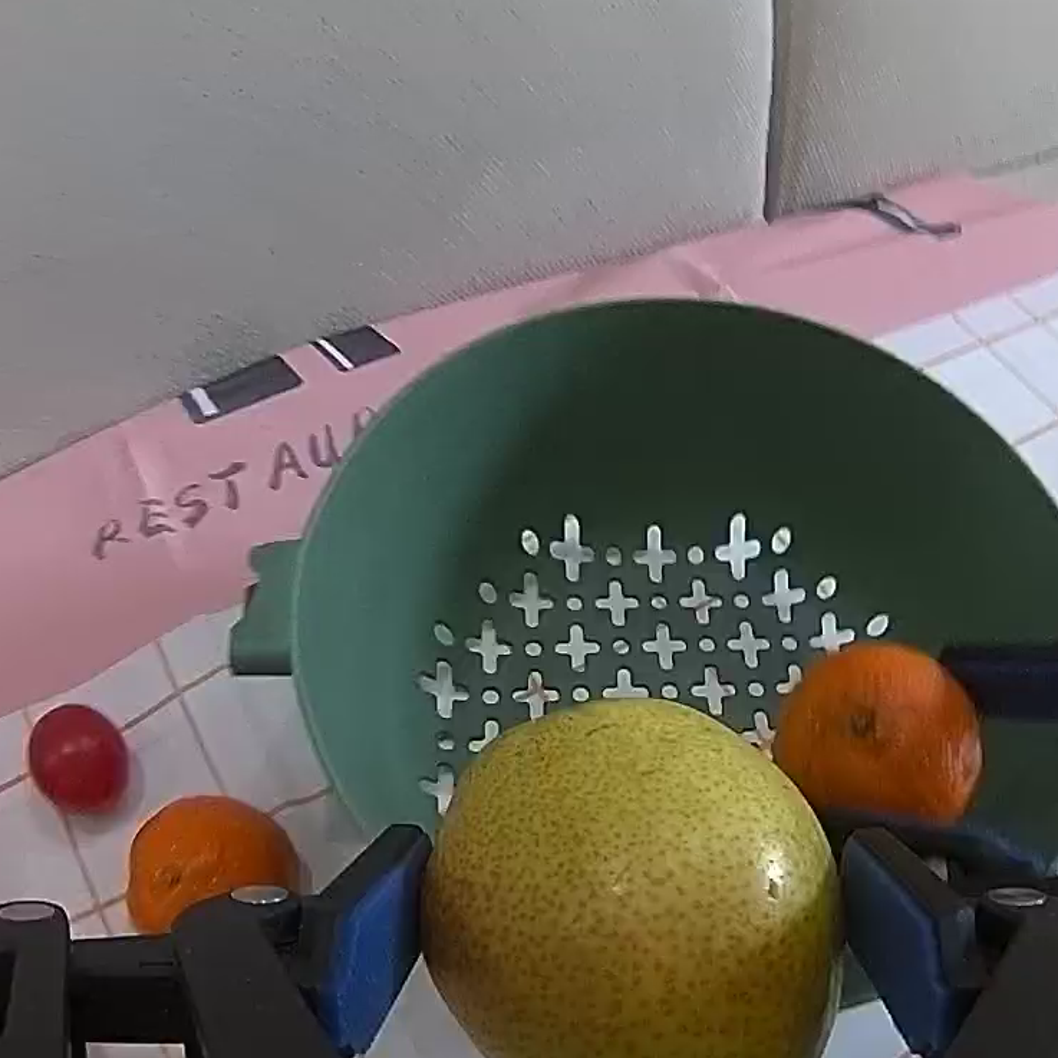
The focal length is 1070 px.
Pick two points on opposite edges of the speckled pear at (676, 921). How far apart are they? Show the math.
True size ≈ 5.1 cm
Edges: (421, 921), (840, 921)
Apparent size = 840 − 421 = 419 px
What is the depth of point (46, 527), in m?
0.329
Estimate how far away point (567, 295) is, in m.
0.428
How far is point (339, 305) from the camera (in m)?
0.408
